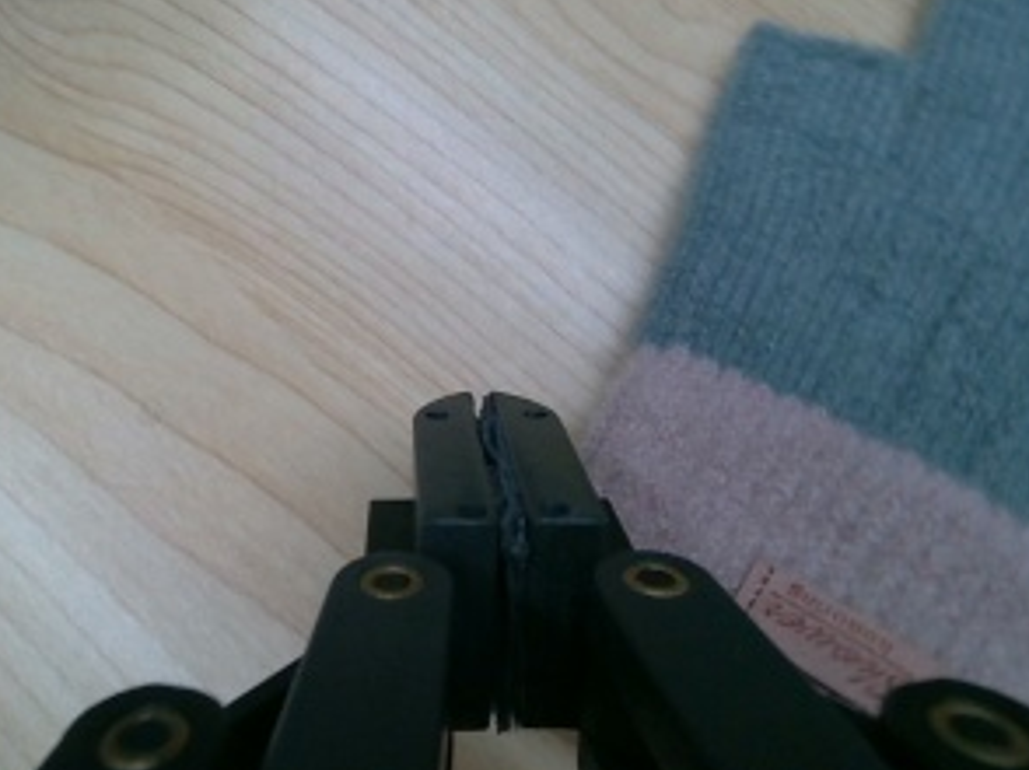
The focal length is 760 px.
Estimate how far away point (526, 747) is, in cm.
11.2
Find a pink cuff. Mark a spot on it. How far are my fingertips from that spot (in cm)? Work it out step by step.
Where the fingertips would meet: at (475, 446), depth: about 11.2 cm
Pink cuff: at (827, 544), depth: about 11.7 cm
Ahead = object depth - fingertip depth = 11.7 - 11.2 = 0.5 cm
Right of the fingertips: about 5.5 cm
Down from the fingertips: about 1.5 cm
Straight-line distance = sqrt(ahead^2 + right^2 + down^2) = sqrt(0.5^2 + 5.5^2 + 1.5^2) = 5.7 cm
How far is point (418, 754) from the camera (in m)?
0.050
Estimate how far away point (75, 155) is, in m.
0.140
